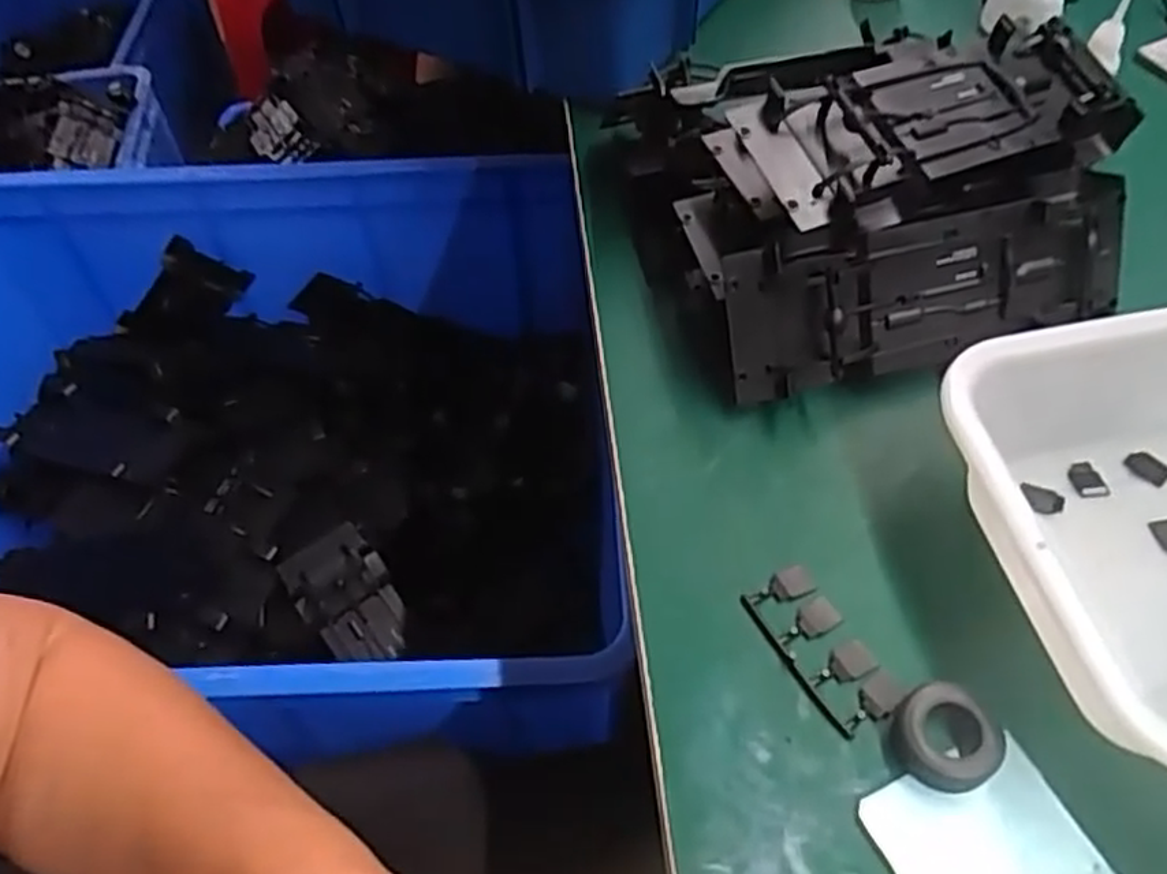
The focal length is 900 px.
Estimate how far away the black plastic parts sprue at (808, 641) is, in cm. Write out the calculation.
Edge pixels: (765, 583), (883, 721)
Physical size: about 7.4 cm
Apparent size = sqrt((883 - 765)^2 + (721 - 583)^2) = 182 px
Depth = focal length * physical size / apparent size = 900 * 7.4 / 182 = 36.6 cm
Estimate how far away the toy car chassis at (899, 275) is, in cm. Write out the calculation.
Edge pixels: (727, 330), (1122, 245)
Physical size: about 18.9 cm
Apparent size = sqrt((1122 - 727)^2 + (330 - 245)^2) = 404 px
Depth = focal length * physical size / apparent size = 900 * 18.9 / 404 = 42.1 cm
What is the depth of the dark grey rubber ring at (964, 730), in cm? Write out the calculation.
Edge pixels: (906, 695), (984, 782)
Physical size: about 4.3 cm
Apparent size = sqrt((984 - 906)^2 + (782 - 695)^2) = 117 px
Depth = focal length * physical size / apparent size = 900 * 4.3 / 117 = 33.1 cm
